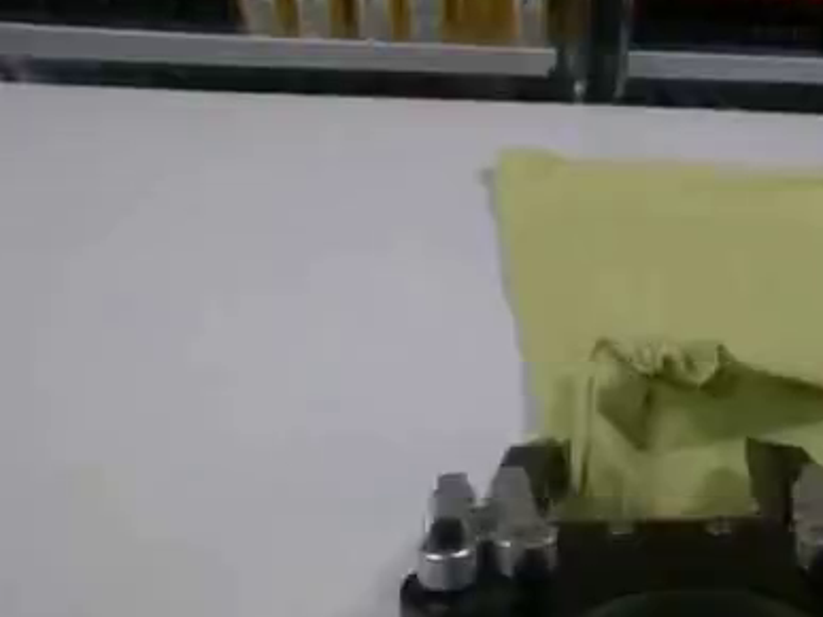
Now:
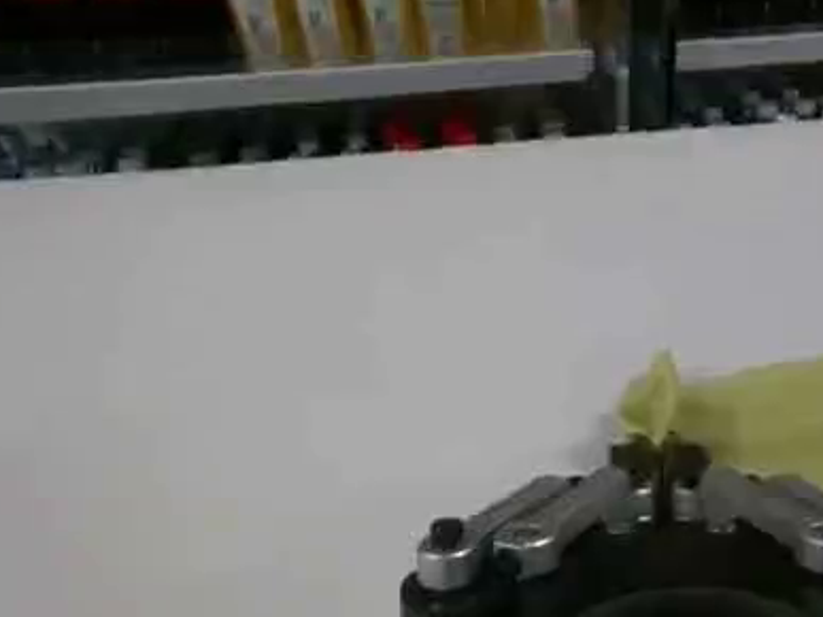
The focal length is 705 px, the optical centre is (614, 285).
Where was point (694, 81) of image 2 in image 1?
[645, 87]
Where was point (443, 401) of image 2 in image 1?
[403, 247]
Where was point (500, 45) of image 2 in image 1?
[474, 37]
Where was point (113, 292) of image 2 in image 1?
[154, 166]
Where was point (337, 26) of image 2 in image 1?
[328, 4]
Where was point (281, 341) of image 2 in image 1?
[286, 205]
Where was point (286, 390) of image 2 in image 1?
[290, 232]
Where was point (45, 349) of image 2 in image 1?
[108, 194]
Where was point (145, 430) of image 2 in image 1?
[189, 244]
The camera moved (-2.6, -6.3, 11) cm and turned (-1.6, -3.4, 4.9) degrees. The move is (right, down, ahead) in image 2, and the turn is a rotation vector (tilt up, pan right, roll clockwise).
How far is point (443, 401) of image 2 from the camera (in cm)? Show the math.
Same point in image 1: (403, 247)
Lens distortion: small
Corrected for the turn = (403, 247) rotated by (1.6, 3.4, -4.9) degrees = (444, 244)
Parallax in y = 244 − 401 = -157 px
Pixels from centre = 244 − 285 = -41 px
Depth = (focal length × move down − pixels from centre × move ahead) / parallax = (705 × (-6.3) − (-41) × 11) / (-157) = (-4441.5 − (-451)) / (-157) = -3990.5 / (-157) = 25.4 cm
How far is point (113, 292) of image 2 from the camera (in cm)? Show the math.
Same point in image 1: (154, 166)
Lens distortion: small
Corrected for the turn = (154, 166) rotated by (1.6, 3.4, -4.9) degrees = (201, 187)
Parallax in y = 187 − 292 = -105 px
Pixels from centre = 187 − 285 = -98 px
Depth = (focal length × move down − pixels from centre × move ahead) / parallax = (705 × (-6.3) − (-98) × 11) / (-105) = (-4441.5 − (-1078)) / (-105) = -3363.5 / (-105) = 32.0 cm
